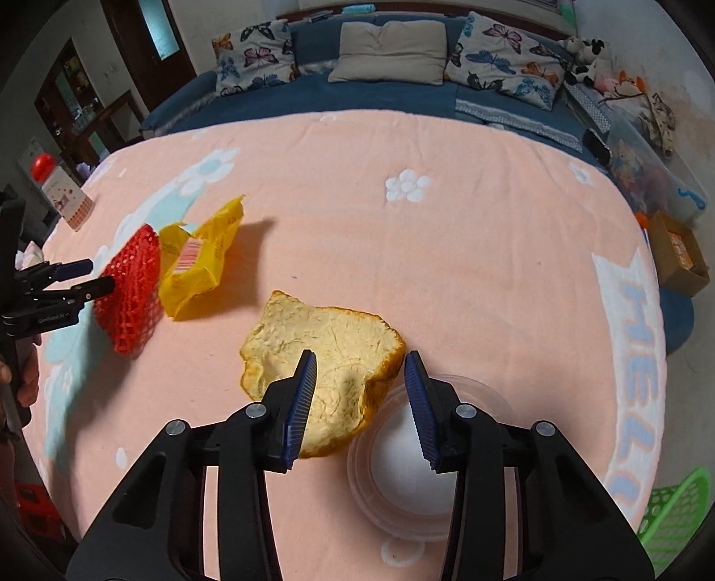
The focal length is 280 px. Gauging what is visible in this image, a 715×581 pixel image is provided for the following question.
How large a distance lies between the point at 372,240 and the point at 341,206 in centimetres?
4.7

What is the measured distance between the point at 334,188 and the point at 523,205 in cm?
17.4

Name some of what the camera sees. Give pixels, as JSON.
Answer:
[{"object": "clear plastic lid", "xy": [402, 469]}, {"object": "green basket", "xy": [675, 510]}, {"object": "cardboard box", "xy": [679, 255]}]

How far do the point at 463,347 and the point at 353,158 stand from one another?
0.206m

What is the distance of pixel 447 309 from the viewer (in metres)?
0.172

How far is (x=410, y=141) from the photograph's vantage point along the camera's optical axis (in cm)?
26.4

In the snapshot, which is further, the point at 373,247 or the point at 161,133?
the point at 161,133

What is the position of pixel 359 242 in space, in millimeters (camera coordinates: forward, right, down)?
(205, 0, -34)

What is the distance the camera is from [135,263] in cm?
20.3

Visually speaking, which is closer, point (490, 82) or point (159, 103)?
point (490, 82)

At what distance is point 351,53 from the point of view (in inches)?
43.31

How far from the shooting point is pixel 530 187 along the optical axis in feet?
0.714

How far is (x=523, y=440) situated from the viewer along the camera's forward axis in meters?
0.064

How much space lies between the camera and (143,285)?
186mm

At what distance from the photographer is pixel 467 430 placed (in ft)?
0.227

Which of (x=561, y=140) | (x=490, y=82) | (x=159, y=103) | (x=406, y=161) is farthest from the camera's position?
(x=159, y=103)

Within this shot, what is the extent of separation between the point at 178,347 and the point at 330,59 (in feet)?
5.678

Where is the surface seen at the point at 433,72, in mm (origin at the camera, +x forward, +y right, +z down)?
(1032, 372, -1081)
